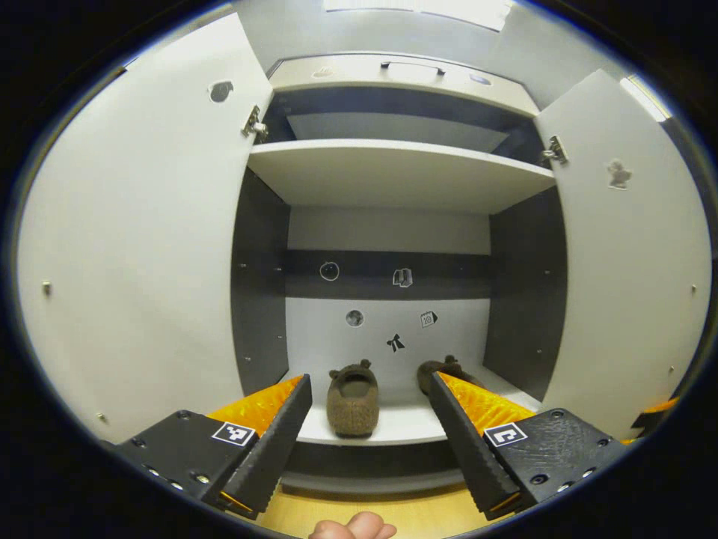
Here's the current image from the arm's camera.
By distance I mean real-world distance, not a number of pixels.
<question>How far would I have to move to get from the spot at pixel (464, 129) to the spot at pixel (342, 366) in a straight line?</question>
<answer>0.615 m.</answer>
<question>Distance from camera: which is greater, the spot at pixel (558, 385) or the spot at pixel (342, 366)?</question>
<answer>The spot at pixel (342, 366).</answer>
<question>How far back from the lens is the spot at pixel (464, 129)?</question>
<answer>0.363 m.</answer>
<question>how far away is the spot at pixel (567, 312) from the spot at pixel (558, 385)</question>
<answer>0.125 m.</answer>
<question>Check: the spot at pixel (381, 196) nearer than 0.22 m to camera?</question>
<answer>No.</answer>
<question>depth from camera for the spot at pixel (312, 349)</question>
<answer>0.483 m.</answer>
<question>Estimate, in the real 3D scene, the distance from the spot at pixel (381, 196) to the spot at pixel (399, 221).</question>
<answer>0.091 m.</answer>
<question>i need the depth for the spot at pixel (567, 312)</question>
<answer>0.239 m.</answer>
